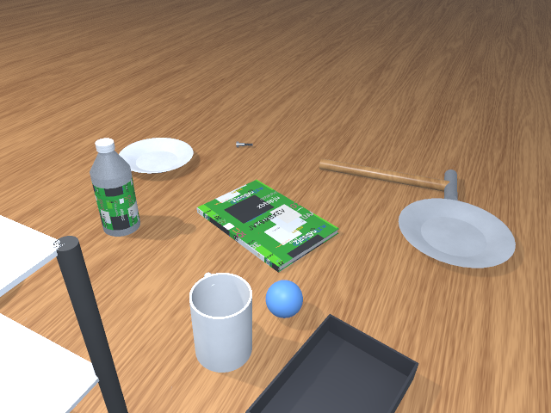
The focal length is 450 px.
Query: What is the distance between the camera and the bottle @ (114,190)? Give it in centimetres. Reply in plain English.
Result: It's 78.3 cm away.
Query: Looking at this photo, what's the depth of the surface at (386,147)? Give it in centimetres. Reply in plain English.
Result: The surface at (386,147) sits about 116.1 cm away.
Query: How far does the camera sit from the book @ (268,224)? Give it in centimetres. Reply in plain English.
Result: The depth is 86.3 cm.
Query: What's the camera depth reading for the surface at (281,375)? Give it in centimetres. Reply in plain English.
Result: Somewhere near 57.7 cm.
